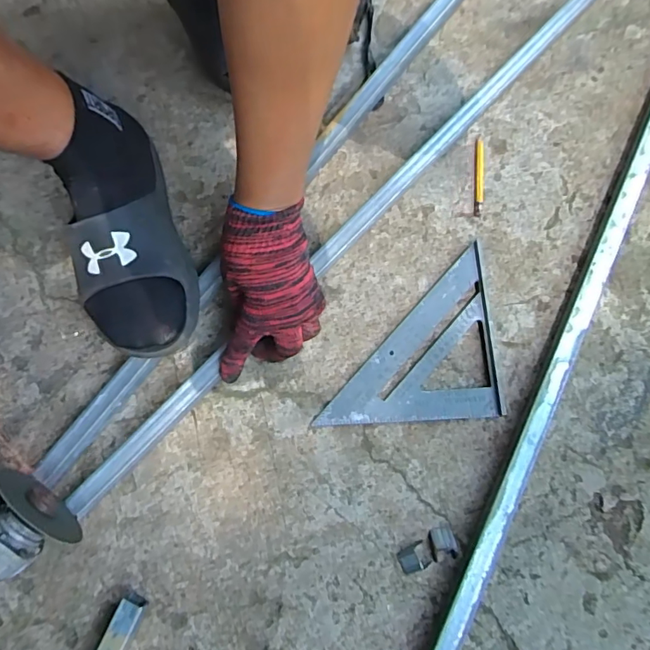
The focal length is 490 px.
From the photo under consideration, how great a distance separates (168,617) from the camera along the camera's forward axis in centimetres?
42.5

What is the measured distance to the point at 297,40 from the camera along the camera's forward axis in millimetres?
273

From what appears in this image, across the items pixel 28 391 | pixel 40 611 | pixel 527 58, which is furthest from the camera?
pixel 527 58

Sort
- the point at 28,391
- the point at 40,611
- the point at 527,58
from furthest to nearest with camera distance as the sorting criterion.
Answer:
the point at 527,58, the point at 28,391, the point at 40,611

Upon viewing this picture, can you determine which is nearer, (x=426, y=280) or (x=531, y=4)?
(x=426, y=280)

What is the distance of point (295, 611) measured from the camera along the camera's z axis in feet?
1.387

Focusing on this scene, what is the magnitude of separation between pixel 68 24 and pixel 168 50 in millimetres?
139

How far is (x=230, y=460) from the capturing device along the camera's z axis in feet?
1.516

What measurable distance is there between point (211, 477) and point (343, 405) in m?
0.142

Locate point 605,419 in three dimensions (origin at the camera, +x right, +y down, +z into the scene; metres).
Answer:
(0.266, 0.089, 0.459)

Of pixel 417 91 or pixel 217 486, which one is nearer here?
pixel 217 486

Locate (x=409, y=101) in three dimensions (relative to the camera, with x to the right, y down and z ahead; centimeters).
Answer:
(9.9, -26.1, 56.6)

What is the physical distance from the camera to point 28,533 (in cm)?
37.4

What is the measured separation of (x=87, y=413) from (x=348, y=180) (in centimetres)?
36.0

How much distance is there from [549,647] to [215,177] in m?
0.554

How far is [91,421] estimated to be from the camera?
1.506ft

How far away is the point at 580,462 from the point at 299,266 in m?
0.316

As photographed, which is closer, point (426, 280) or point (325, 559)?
point (325, 559)

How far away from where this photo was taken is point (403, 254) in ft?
1.686

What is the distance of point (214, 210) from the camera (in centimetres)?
53.6

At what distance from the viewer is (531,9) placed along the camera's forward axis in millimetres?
593

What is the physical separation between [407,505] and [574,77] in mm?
516

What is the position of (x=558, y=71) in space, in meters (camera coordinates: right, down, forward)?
(0.273, -0.296, 0.568)
